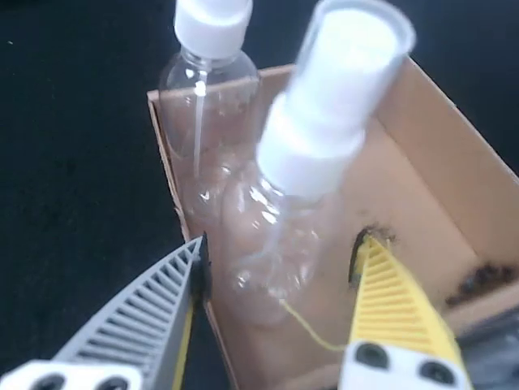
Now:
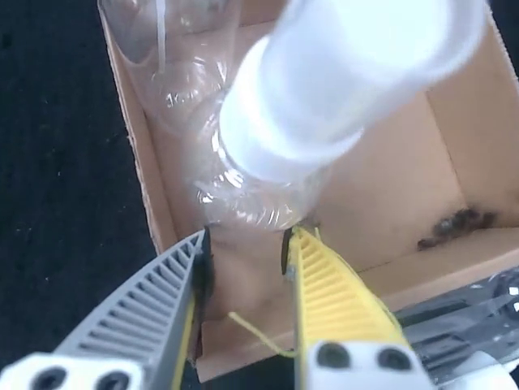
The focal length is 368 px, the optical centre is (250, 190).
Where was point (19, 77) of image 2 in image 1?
[76, 182]
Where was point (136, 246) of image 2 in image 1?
hidden
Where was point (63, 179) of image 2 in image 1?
[109, 261]
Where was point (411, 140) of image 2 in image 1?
[419, 211]
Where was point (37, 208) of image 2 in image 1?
[84, 289]
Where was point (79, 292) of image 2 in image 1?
hidden
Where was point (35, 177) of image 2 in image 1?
[84, 261]
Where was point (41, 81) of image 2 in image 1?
[95, 184]
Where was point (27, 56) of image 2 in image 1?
[85, 166]
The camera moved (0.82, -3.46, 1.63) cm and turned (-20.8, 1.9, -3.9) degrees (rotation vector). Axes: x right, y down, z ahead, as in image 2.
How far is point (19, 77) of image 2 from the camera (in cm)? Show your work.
In image 1: (76, 182)
Lens distortion: small
Corrected for the turn = (76, 182) rotated by (20.8, -1.9, 3.9) degrees = (51, 25)
Disparity in y = 25 - 77 = -52 px
Pixels from centre = 25 - 190 = -165 px
Depth = (focal length · move down - pixels from centre · move ahead) / disparity = (368 · (-3.46) - (-165) · 1.63) / (-52) = (-1273.28 - (-268.95)) / (-52) = -1004.33 / (-52) = 19.3 cm
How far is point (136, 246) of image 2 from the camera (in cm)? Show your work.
In image 1: hidden, so can't triangulate
Depth ≈ 17.8 cm
